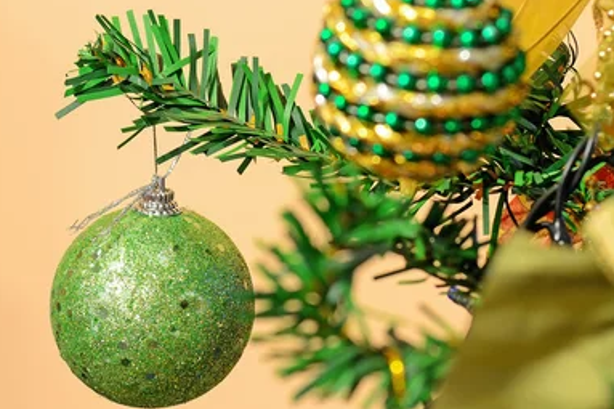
<question>Jaw opening for the green glitter christmas ball at pixel (x=151, y=307), in centimetres? Tell me briefly.</question>
<answer>About 6 cm, judging by the image.</answer>
<question>Compute the real length of the ornament hanging loop at pixel (x=143, y=196). [centimetres] Tell me briefly.</question>
<answer>5 cm end to end.</answer>
<question>Range to the green glitter christmas ball at pixel (x=151, y=307), in centimetres? Tell me briefly.</question>
<answer>52 cm from the camera.</answer>
<question>Tell me the distance between the camera and the ornament hanging loop at pixel (x=143, y=196). [centimetres] Tell me briefly.</question>
<answer>Close to 55 cm.</answer>
